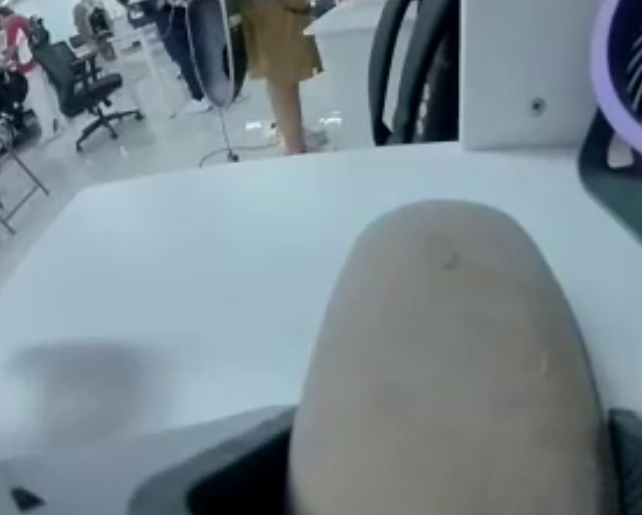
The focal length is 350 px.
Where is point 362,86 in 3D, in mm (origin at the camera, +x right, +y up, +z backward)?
(101, 514, -1005)

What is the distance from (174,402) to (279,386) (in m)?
0.050

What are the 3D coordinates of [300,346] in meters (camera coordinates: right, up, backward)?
(-0.010, -0.039, -0.161)

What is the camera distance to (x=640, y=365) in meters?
0.099

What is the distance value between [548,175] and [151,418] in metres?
0.264

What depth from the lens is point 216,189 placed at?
28.6 centimetres

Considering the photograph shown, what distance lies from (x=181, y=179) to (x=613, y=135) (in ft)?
1.105

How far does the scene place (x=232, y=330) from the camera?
0.179 metres

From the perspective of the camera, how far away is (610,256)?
0.456ft

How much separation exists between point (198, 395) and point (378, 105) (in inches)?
20.33

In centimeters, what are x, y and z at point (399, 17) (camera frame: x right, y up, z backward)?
(8.6, 33.1, -41.8)

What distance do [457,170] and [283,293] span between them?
14.3 centimetres

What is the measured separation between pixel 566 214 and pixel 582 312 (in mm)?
73

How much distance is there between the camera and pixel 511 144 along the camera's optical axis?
0.228 meters

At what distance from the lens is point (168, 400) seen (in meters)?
0.160

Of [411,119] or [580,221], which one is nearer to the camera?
[580,221]

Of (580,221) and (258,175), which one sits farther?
(258,175)

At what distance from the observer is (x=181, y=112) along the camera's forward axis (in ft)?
9.651

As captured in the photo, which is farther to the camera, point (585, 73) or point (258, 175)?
point (258, 175)

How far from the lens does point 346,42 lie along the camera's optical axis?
936 millimetres

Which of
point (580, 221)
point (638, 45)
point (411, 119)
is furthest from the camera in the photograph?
point (411, 119)

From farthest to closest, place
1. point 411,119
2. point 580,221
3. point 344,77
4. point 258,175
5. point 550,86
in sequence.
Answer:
point 344,77 > point 411,119 > point 258,175 > point 550,86 > point 580,221

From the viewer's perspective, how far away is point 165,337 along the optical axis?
18.8 centimetres
